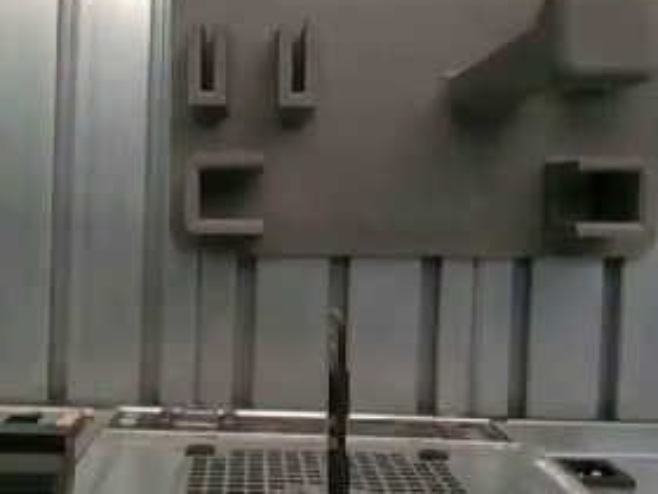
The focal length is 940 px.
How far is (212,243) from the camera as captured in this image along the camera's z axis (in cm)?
39.0

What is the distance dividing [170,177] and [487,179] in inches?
5.27

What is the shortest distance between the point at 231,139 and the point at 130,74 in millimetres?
51

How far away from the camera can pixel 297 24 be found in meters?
0.388

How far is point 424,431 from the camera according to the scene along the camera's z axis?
37.7 cm

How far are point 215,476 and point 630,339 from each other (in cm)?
20.7

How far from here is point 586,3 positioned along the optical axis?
258 mm

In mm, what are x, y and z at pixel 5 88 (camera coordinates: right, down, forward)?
(-136, -67, 385)

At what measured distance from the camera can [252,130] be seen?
0.389 metres

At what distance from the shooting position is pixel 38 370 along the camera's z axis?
390mm

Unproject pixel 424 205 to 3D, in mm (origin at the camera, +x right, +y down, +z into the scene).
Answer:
(40, -17, 397)

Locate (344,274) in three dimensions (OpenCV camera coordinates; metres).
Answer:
(0.006, 0.011, 0.402)

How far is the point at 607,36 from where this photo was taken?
0.259 meters

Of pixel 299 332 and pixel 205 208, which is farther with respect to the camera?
pixel 299 332

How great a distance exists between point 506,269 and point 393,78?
0.095 metres

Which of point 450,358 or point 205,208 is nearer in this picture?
point 205,208

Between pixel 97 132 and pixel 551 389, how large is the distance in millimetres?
224

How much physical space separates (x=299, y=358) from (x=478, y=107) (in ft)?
0.428

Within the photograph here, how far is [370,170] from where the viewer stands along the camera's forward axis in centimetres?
39.4

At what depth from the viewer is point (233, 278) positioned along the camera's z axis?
396 millimetres
